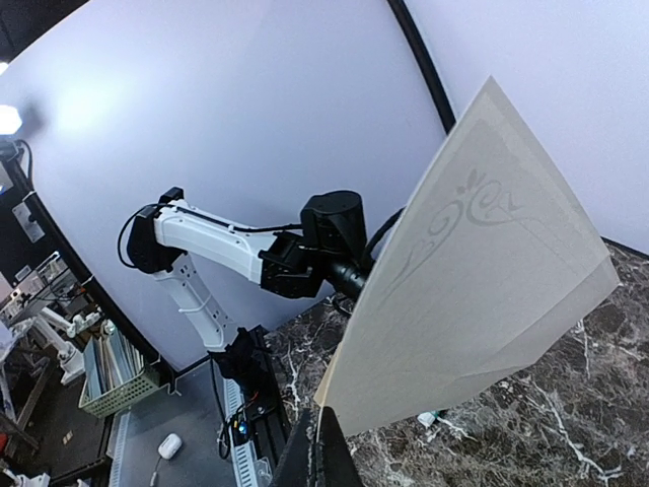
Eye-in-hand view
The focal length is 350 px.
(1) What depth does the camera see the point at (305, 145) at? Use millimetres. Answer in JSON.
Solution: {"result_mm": 795}
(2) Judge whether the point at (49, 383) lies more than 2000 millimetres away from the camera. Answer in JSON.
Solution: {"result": true}
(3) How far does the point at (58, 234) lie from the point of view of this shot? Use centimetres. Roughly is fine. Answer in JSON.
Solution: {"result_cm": 67}
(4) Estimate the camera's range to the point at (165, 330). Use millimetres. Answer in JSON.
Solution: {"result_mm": 830}
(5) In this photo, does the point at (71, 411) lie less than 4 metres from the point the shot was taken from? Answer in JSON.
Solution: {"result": true}
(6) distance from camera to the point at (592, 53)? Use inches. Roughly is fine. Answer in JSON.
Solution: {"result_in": 15}
